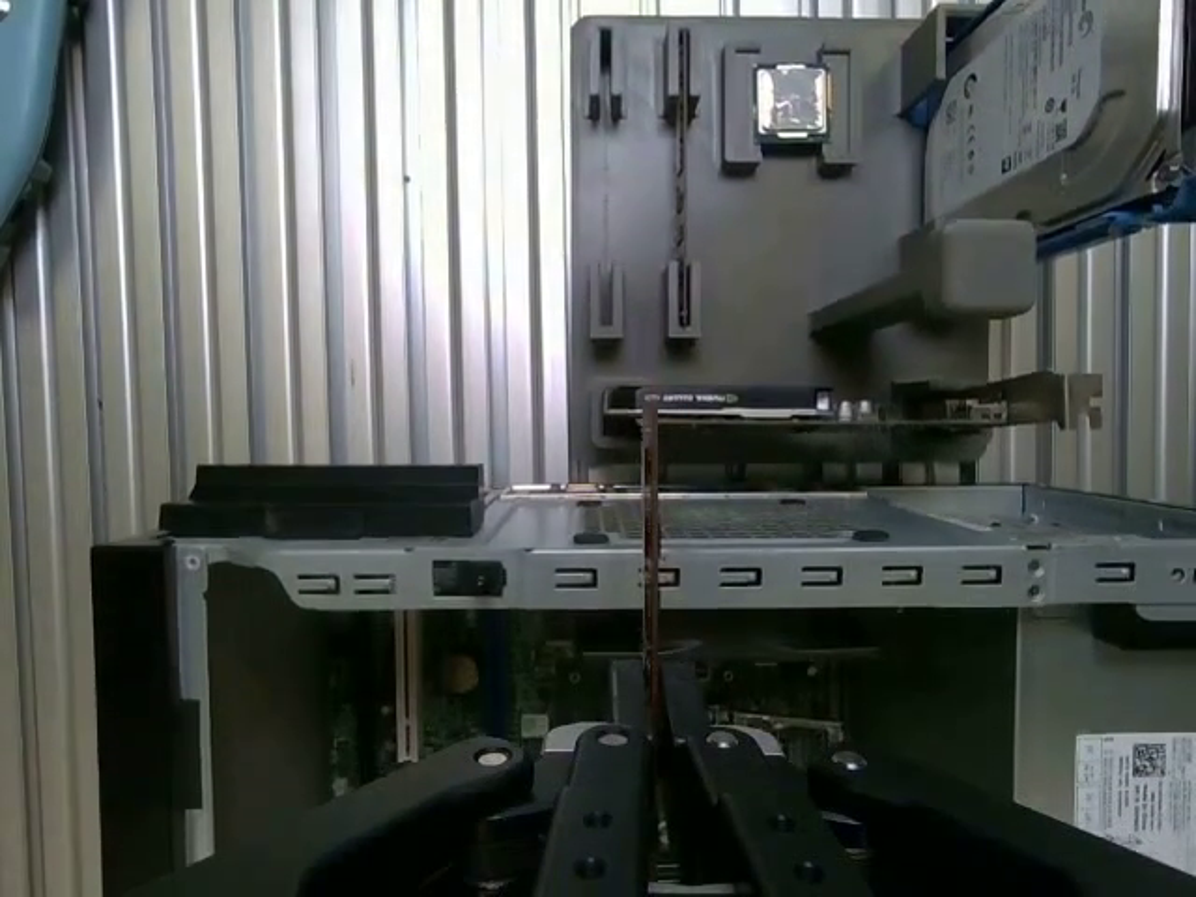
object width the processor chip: 0.034 meters
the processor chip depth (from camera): 0.342 meters
